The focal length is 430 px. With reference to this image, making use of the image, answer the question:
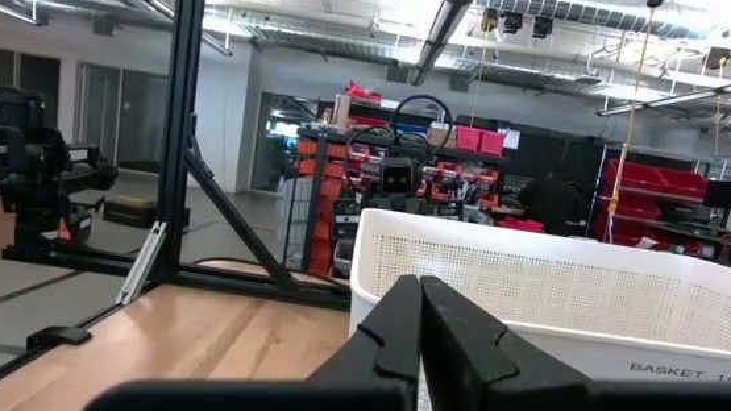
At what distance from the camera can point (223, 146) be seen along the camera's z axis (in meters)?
4.85

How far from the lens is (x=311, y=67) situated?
480.9 cm

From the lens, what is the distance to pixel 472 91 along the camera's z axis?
14.925 feet

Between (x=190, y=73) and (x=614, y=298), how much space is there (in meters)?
0.66

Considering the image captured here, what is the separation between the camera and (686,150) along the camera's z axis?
4457mm

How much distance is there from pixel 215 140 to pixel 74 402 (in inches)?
187.96

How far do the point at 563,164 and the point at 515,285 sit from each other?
4.20m

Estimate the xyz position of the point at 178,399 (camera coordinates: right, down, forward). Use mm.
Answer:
(-15, 16, 34)

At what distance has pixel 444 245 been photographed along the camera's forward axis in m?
0.43

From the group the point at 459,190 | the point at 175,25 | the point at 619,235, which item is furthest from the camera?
the point at 619,235

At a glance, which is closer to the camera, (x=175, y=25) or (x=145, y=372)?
(x=145, y=372)

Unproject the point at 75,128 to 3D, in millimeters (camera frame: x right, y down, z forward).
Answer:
(-3161, -840, 4704)

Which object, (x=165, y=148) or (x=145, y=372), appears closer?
(x=145, y=372)

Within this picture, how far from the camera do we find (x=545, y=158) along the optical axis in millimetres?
4190

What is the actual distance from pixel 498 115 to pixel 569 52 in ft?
3.02

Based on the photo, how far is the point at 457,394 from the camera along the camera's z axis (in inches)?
2.75

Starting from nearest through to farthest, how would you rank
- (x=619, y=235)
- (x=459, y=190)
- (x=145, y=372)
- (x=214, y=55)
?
(x=145, y=372)
(x=459, y=190)
(x=619, y=235)
(x=214, y=55)

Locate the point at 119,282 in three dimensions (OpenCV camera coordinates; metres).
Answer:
(-0.399, 0.125, 0.692)

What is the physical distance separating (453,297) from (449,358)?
0.02 metres

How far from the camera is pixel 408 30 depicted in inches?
158.16

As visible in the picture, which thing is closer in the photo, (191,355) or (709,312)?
(709,312)

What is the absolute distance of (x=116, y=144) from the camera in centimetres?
469.1

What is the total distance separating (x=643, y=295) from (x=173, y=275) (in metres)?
0.67
